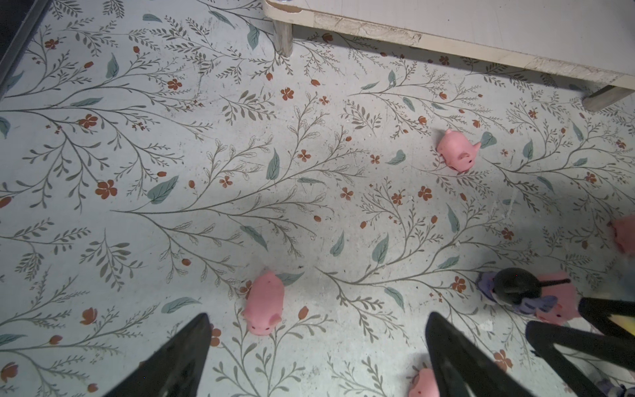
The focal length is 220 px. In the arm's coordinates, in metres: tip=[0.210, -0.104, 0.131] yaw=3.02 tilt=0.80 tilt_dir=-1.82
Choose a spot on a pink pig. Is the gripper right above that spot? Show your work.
Pink pig: pixel (263, 310)
Where the gripper would land: (299, 301)
Error right in the image: about -0.031 m
Error up in the image: about -0.004 m
Image right, in the arm's axes = (cos(yaw), sin(yaw)) = (cos(3.02), sin(3.02)) = (-0.993, 0.121)
Image up, in the arm's axes = (-sin(yaw), cos(yaw)) = (-0.121, -0.993)
Move = error right * image right + error up * image up = -0.031 * (-0.993, 0.121) + (-0.004) * (-0.121, -0.993) = (0.031, 0.000) m
Goal = tip + move = (0.210, -0.104) + (0.031, 0.000) = (0.241, -0.104) m
Length of the move = sqrt(0.031^2 + 0.000^2) = 0.031 m
Lined up (within 0.02 m)? 0.031 >= 0.02, so no
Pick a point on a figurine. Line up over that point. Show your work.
Figurine: pixel (422, 378)
Where the gripper would land: (299, 301)
Error right in the image: about 0.108 m
Error up in the image: about -0.059 m
Image right, in the arm's axes = (cos(yaw), sin(yaw)) = (cos(3.02), sin(3.02)) = (-0.993, 0.121)
Image up, in the arm's axes = (-sin(yaw), cos(yaw)) = (-0.121, -0.993)
Move = error right * image right + error up * image up = 0.108 * (-0.993, 0.121) + (-0.059) * (-0.121, -0.993) = (-0.100, 0.072) m
Goal = tip + move = (0.210, -0.104) + (-0.100, 0.072) = (0.110, -0.032) m
Length of the move = sqrt((-0.100)^2 + 0.072^2) = 0.123 m
Lined up already (within 0.02 m)? 0.123 >= 0.02, so no
